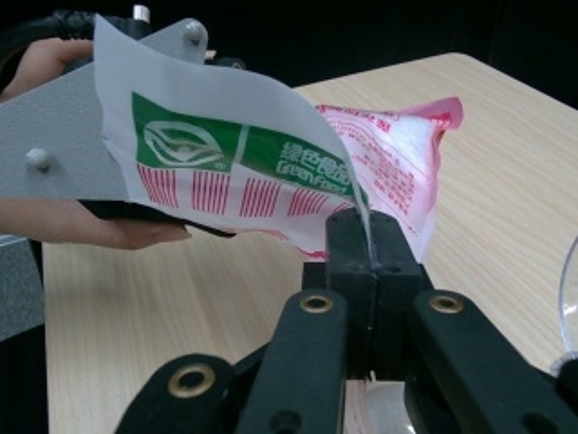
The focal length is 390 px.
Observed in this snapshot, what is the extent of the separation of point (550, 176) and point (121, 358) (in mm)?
407

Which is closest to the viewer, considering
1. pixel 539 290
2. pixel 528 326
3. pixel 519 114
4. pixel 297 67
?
pixel 528 326

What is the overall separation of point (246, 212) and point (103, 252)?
0.252 metres

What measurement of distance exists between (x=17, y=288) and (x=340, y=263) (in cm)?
132.5

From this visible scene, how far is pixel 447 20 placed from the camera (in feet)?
4.367

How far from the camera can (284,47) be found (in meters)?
1.221

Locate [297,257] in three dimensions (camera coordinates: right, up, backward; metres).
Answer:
(0.007, -0.032, -0.315)

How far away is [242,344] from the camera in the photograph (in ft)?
0.866

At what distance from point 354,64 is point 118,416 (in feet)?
4.602

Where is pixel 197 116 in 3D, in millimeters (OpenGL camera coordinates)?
(-20, 23, -91)

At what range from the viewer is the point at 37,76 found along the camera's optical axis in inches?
6.91

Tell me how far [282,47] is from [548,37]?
3.056 feet

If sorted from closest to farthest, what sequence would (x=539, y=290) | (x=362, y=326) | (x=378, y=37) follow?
(x=362, y=326) < (x=539, y=290) < (x=378, y=37)

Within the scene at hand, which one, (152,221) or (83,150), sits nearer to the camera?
(83,150)

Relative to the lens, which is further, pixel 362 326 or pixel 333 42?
pixel 333 42

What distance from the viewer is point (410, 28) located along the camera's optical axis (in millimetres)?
1432

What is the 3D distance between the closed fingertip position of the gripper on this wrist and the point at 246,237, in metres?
0.229

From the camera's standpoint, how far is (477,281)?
0.287 meters

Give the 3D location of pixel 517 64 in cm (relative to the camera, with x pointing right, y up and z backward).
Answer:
(85.3, 57.1, -138.5)

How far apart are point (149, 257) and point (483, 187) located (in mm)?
308

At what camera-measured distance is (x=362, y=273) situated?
0.255ft

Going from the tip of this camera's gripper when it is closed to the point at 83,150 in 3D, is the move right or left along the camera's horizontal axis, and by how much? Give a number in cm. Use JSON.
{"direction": "left", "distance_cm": 7.8}

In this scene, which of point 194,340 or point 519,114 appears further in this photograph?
point 519,114

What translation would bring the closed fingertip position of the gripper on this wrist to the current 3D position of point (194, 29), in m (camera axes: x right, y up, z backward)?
(-0.049, 0.065, -0.015)

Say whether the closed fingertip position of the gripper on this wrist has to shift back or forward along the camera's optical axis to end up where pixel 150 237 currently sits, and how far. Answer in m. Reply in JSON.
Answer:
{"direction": "forward", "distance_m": 0.087}

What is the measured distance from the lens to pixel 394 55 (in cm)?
150.8

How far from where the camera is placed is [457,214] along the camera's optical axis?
0.339 meters
